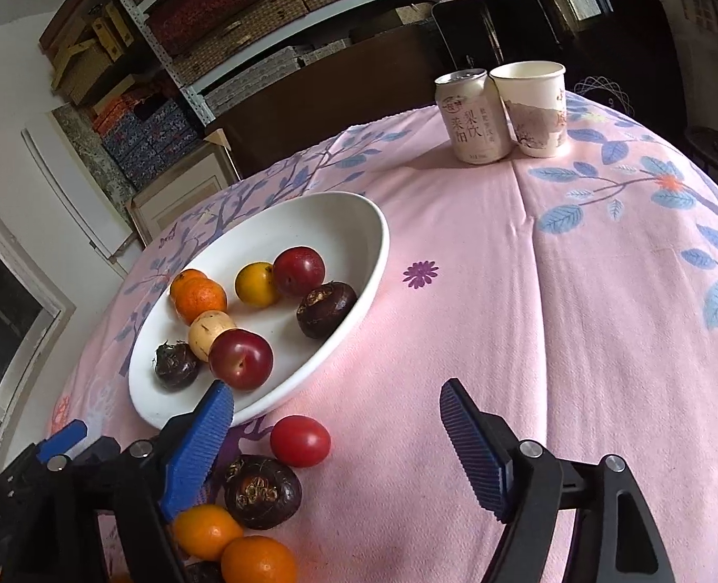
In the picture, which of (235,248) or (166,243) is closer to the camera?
(235,248)

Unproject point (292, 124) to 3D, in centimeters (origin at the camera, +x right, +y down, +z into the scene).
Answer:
(-23.1, -60.2, 104.2)

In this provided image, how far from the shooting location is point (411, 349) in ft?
0.61

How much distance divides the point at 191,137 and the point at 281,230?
1.20m

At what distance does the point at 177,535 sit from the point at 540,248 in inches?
11.02

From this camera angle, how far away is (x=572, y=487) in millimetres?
60

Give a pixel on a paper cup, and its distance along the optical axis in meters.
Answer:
[536, 106], 0.216 meters

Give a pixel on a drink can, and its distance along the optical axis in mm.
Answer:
(472,116), 256 mm

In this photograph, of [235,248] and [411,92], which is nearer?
[235,248]

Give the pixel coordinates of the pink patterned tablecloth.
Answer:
(572, 308)

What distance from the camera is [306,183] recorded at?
1.412 ft

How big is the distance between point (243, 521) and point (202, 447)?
0.279 feet

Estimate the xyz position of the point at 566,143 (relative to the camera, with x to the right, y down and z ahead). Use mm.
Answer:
(204, -143, 244)

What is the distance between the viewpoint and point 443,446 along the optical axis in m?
0.14

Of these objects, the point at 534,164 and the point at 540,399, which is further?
the point at 534,164

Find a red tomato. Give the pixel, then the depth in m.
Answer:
(300, 440), 0.147 m

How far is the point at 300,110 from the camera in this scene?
3.296 feet

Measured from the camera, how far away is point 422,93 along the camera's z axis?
921 millimetres

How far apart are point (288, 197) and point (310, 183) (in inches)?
1.44

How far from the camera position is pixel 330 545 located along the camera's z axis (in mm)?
121

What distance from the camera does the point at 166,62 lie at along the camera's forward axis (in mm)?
842
